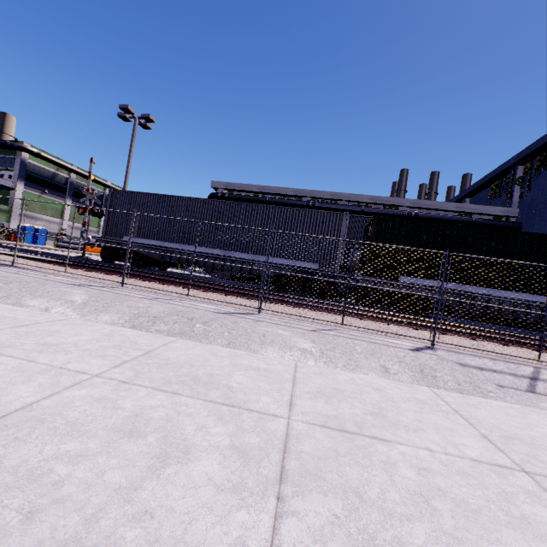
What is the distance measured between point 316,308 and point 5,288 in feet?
23.9

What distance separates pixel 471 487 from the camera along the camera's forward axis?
1349 mm

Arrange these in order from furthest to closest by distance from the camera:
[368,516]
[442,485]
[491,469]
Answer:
[491,469] > [442,485] > [368,516]

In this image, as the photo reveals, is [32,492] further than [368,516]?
No

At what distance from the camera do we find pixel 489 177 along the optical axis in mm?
29656

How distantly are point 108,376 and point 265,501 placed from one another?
142cm

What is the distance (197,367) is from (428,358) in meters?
4.65

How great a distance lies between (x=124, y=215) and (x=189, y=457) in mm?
15522

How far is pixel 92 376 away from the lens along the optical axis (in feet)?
6.18

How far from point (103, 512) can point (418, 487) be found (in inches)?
52.1

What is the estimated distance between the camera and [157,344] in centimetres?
282

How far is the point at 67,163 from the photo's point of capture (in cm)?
4819

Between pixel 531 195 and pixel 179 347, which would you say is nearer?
pixel 179 347

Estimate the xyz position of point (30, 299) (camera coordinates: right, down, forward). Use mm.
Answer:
(-4751, 509, 5344)

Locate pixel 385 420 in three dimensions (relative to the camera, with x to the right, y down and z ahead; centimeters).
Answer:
(79, 103, 193)

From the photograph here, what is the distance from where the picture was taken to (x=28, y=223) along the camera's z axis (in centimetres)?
4350

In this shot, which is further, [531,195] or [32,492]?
[531,195]

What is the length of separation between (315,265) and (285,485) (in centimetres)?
1115

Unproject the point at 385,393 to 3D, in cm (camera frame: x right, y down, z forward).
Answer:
(99, 107, 243)

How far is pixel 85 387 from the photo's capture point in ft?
5.65

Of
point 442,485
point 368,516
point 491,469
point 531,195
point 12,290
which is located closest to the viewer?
point 368,516

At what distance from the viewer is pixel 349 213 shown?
28.0 meters

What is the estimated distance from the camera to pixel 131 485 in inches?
41.2
